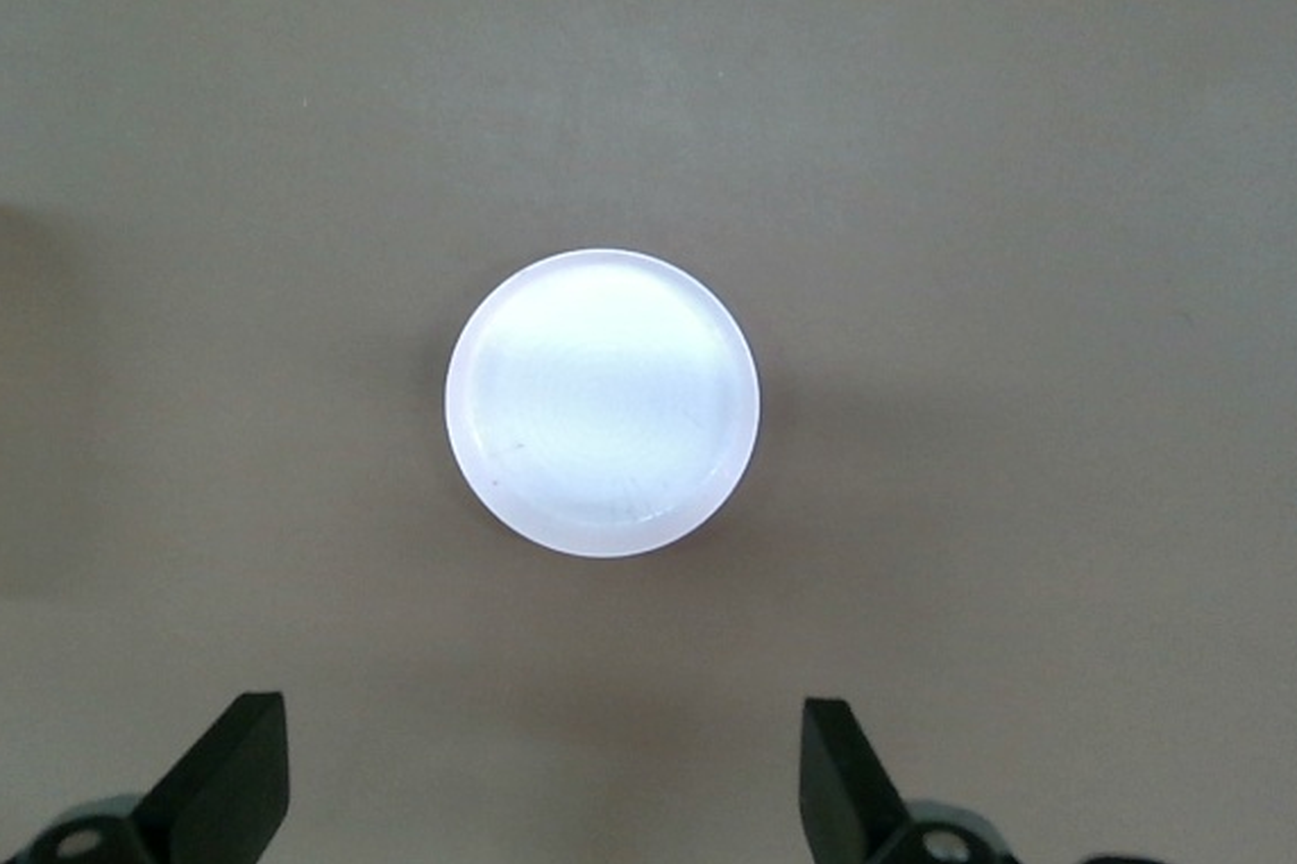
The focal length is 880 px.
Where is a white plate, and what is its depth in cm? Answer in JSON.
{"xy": [602, 407], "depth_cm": 53.6}
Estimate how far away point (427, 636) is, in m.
0.57
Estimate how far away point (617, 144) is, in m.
0.51
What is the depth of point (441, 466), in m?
0.55
